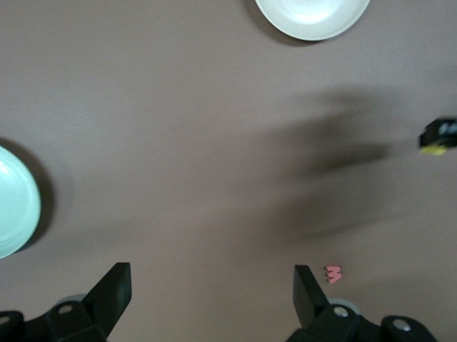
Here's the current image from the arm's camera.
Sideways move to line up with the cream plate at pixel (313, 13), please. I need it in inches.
5.6 to the right
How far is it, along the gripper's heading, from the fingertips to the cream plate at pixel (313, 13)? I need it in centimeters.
29.9
